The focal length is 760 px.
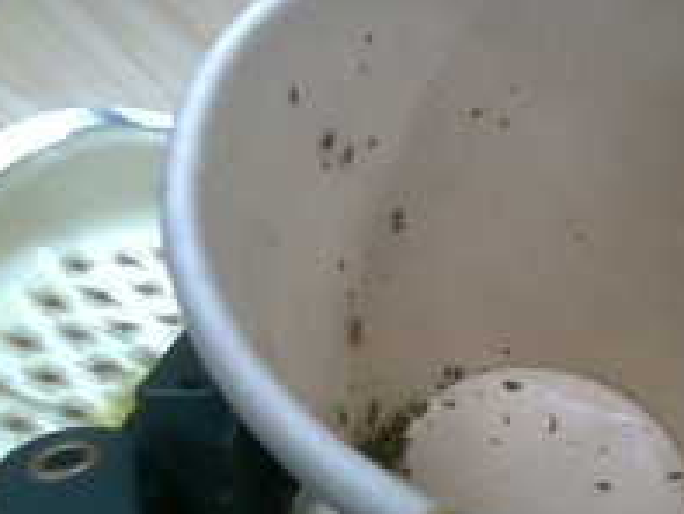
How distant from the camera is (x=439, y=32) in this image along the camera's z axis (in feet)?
0.32

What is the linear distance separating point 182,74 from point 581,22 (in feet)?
1.12

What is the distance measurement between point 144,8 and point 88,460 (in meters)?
0.41

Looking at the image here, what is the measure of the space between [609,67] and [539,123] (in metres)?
0.02

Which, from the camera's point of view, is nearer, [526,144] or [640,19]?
[640,19]

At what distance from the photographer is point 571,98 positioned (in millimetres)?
110

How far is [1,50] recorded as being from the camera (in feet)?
1.29

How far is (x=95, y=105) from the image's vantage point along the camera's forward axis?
0.39 metres

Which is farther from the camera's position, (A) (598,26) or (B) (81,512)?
(A) (598,26)

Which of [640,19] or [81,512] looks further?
[640,19]

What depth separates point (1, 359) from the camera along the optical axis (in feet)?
0.60

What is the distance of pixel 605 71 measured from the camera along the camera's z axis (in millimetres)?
103

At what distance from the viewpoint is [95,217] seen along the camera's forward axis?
0.675ft

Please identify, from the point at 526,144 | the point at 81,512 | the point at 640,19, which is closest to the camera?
the point at 81,512

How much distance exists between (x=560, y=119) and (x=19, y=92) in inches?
12.91

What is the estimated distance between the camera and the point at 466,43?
102 mm

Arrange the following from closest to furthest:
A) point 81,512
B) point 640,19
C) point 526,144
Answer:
point 81,512, point 640,19, point 526,144

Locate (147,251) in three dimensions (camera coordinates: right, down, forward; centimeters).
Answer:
(-5.0, -0.1, 20.9)

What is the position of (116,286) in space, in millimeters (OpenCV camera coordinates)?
(-55, 7, 202)

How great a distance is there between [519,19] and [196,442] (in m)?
0.07

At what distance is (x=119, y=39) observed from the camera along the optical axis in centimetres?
41.9

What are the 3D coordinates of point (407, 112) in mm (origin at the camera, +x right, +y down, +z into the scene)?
(10, -21, 107)

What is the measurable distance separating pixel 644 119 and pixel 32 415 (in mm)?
144
